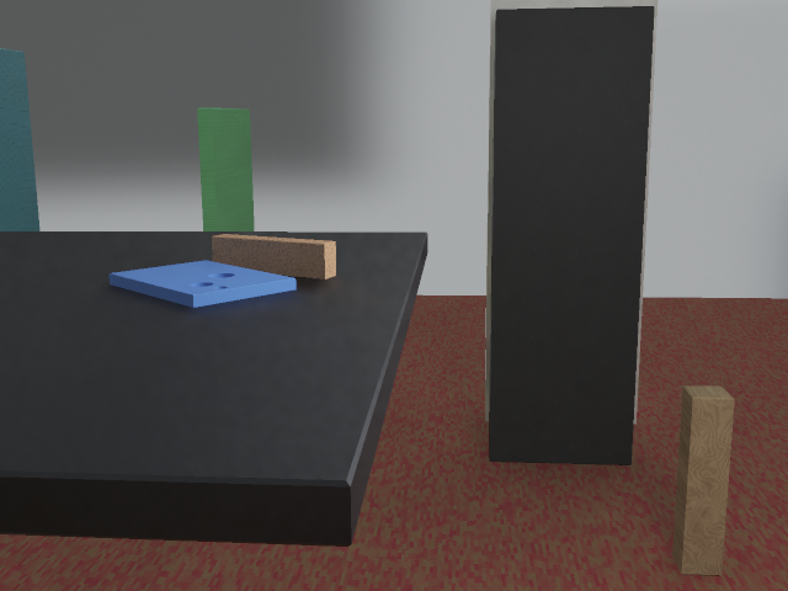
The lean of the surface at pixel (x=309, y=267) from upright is 0 deg.
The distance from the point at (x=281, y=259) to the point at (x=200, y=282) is 4 inches.
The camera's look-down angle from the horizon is 12 deg.
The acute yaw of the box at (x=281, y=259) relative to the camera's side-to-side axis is 27 deg.
